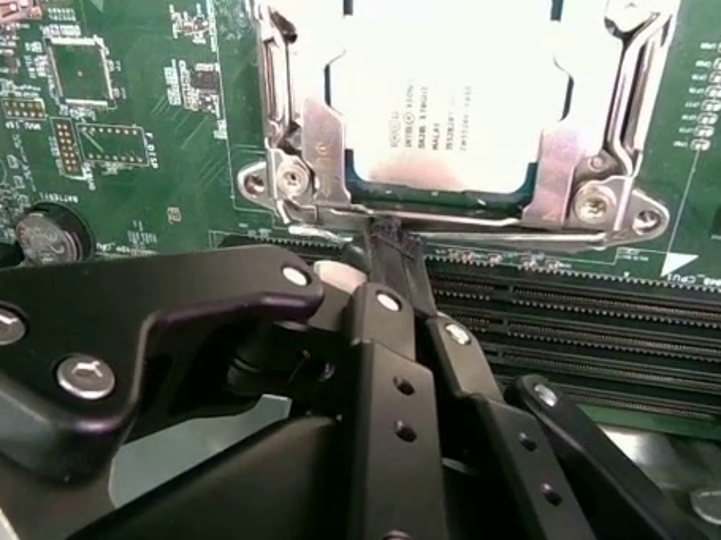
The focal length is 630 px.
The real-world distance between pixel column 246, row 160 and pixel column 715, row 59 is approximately four inches.
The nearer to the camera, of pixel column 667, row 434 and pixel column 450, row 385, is pixel column 450, row 385.
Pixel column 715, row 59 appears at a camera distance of five inches.
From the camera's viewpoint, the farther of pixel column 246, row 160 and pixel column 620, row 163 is pixel column 246, row 160.
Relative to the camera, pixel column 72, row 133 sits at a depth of seven inches.
